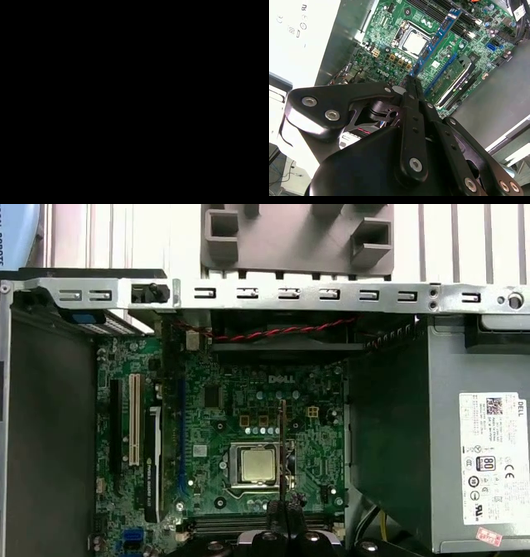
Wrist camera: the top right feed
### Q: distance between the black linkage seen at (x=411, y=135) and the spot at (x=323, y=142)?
4.2 cm

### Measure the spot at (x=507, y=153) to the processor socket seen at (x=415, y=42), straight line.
22.1 cm

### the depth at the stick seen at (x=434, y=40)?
17.7 cm

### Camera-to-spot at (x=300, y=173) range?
184.0 cm

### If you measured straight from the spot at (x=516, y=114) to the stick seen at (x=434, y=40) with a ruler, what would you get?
14.1 cm

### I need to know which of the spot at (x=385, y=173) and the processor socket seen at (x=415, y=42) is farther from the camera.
the processor socket seen at (x=415, y=42)

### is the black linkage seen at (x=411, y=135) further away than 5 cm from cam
yes

